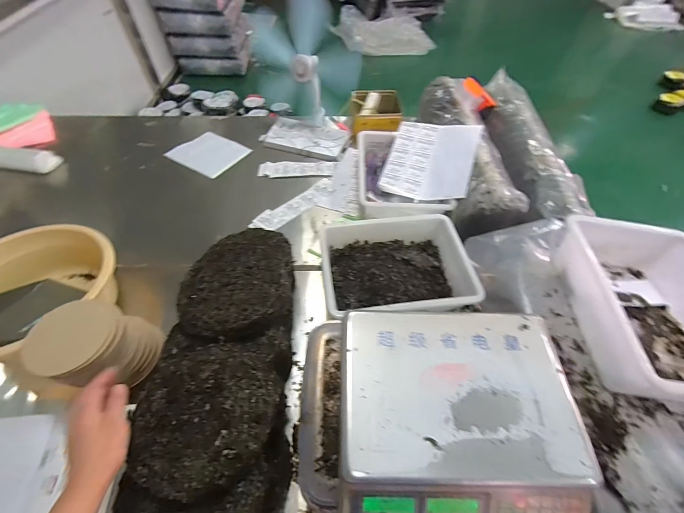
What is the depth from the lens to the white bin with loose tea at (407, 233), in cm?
82.2
